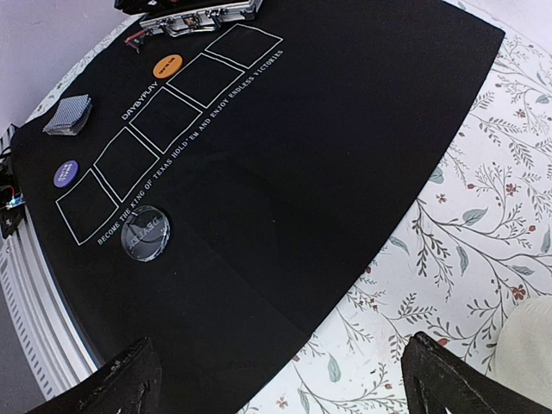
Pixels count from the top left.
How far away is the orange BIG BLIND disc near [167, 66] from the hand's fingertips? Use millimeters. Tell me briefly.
roughly 425 mm
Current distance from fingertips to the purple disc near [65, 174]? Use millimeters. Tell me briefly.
Approximately 413 mm.
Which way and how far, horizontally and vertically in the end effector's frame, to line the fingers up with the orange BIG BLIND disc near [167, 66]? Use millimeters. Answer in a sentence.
The gripper should go 164 mm left and 111 mm up.
